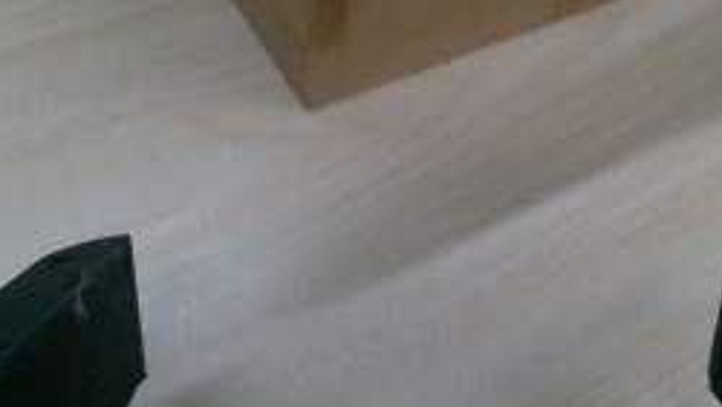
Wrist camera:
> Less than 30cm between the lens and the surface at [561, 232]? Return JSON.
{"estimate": true}
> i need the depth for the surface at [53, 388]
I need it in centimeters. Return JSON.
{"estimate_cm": 7.0}
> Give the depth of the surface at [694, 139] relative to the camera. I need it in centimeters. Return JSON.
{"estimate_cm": 15.0}
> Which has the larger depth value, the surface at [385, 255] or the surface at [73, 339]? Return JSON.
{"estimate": "surface at [385, 255]"}
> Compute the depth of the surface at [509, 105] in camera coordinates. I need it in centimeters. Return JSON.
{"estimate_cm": 15.2}
